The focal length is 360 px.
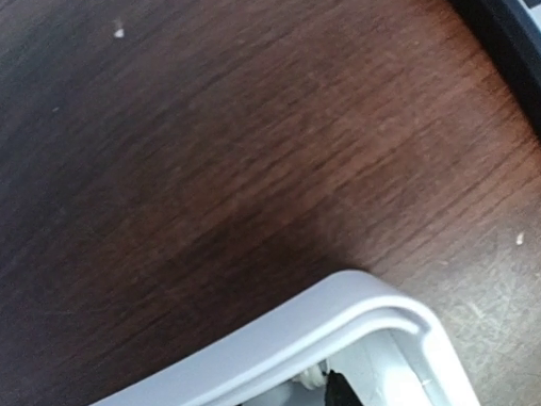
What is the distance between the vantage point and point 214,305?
0.102 m

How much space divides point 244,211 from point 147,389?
0.061 meters

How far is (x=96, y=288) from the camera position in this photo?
10.4 cm

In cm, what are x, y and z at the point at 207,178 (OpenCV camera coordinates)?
(-1.9, -0.7, 10.4)

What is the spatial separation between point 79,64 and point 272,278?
0.099 meters

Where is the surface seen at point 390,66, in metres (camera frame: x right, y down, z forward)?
(0.037, -0.042, 0.102)

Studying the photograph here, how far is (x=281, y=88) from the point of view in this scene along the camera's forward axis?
4.08 inches

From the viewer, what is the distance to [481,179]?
0.098 meters

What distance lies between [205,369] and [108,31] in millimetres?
114

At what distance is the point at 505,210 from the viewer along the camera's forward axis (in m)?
0.097

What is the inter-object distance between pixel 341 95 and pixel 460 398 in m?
0.096

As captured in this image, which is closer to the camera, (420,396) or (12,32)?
(420,396)

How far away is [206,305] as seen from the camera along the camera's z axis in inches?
4.01

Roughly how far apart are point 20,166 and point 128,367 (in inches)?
3.14

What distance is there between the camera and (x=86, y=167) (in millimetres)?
107

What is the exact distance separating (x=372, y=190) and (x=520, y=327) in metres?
0.071

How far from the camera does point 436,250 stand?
98 mm

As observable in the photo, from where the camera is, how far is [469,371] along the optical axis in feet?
0.313

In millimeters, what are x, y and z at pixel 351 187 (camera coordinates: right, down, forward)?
(23, -5, 101)
